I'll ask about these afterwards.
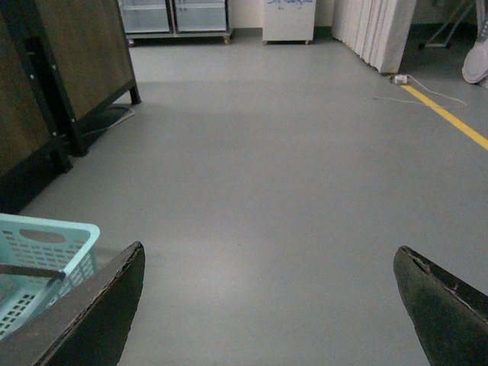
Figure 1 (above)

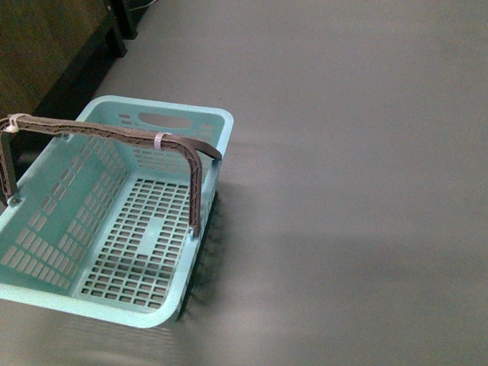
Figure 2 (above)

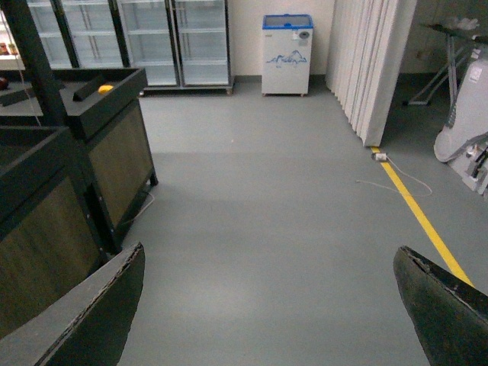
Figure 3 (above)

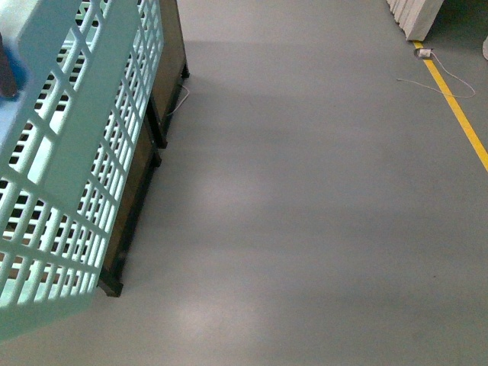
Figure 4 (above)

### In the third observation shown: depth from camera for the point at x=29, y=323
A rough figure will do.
approximately 6 cm

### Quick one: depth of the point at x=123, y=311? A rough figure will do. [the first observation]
approximately 8 cm

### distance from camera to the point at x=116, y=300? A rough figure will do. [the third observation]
approximately 8 cm

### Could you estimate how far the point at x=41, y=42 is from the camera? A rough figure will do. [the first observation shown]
approximately 101 cm

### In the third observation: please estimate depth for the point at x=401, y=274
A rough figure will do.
approximately 10 cm

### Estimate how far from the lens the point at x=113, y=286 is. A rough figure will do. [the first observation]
approximately 8 cm

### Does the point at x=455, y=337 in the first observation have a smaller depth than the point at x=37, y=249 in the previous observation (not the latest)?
yes

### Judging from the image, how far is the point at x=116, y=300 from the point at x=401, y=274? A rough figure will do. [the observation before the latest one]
approximately 9 cm

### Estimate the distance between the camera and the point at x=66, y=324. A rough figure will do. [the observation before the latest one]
approximately 6 cm

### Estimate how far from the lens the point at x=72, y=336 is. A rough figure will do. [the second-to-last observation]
approximately 6 cm

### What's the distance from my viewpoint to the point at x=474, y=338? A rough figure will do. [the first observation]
approximately 7 cm

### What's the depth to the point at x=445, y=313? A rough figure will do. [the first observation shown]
approximately 8 cm

